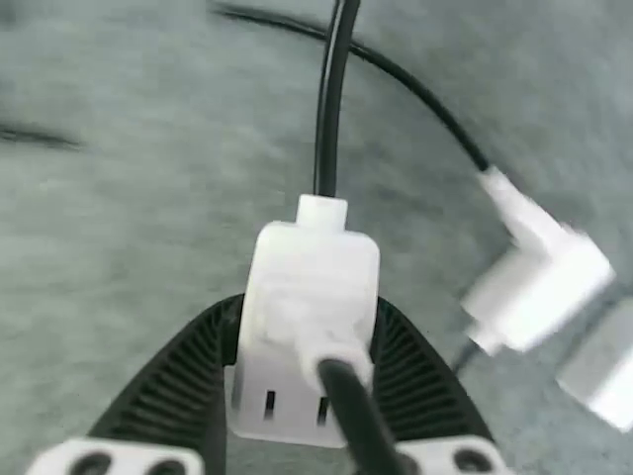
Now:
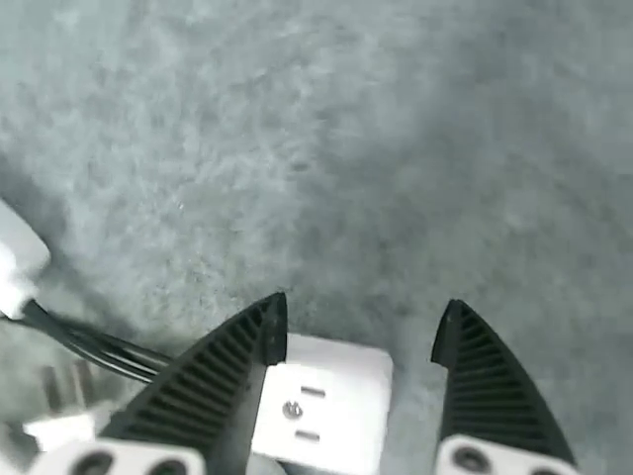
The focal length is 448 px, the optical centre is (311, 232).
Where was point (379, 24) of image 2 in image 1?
out of view
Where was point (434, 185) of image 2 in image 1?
out of view
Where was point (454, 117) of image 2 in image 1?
out of view
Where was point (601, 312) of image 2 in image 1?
out of view
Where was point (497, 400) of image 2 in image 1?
on the gripper
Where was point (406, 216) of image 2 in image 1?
out of view
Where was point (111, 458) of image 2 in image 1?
on the gripper
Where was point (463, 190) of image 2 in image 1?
out of view
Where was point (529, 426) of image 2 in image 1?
on the gripper
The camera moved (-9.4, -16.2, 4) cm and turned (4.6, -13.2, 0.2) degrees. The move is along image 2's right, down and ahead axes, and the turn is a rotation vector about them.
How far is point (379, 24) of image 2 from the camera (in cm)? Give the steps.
Match in image 1: out of view, so can't triangulate
Estimated depth ~ 13.8 cm
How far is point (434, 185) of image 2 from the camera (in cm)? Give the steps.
Match in image 1: out of view, so can't triangulate
Estimated depth ~ 13.9 cm
